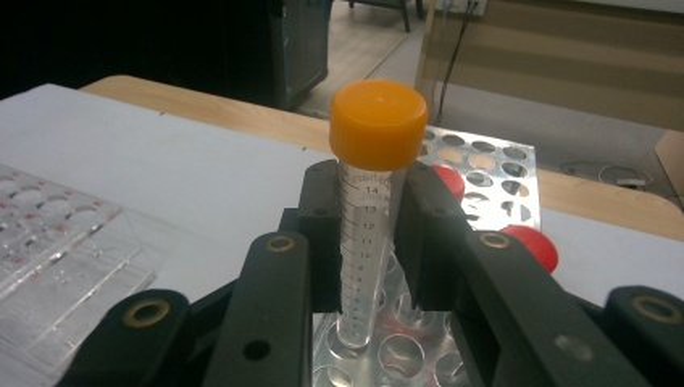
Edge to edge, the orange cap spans 2cm.
